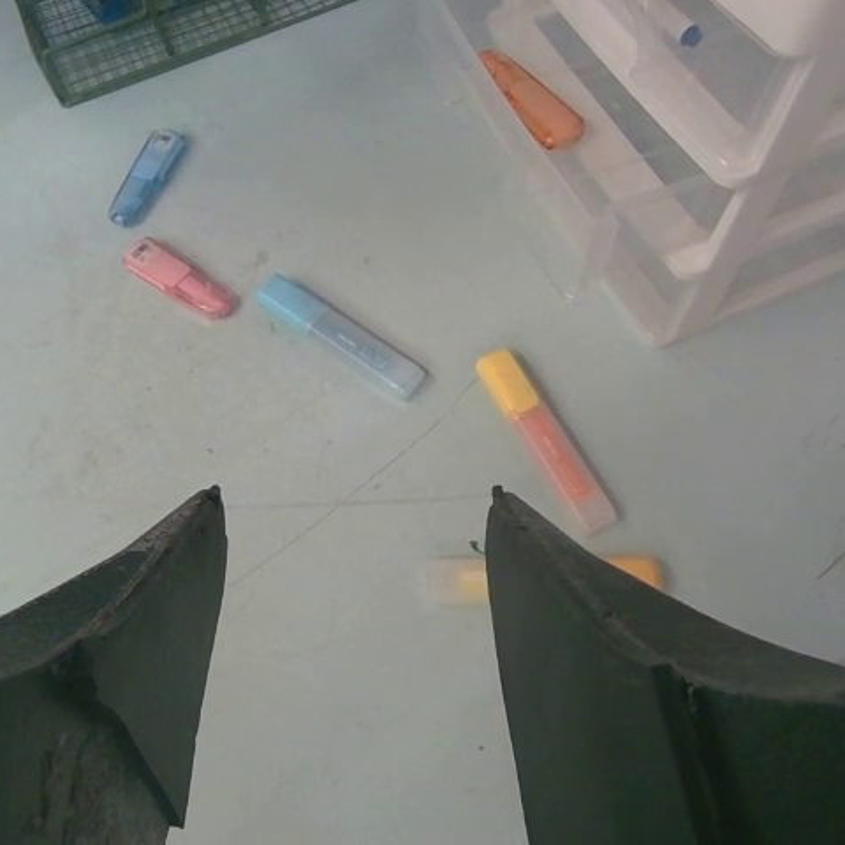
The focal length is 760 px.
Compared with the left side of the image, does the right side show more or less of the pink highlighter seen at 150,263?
less
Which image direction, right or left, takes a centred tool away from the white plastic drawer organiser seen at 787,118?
left
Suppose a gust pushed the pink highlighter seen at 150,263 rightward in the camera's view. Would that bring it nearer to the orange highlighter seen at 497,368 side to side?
yes
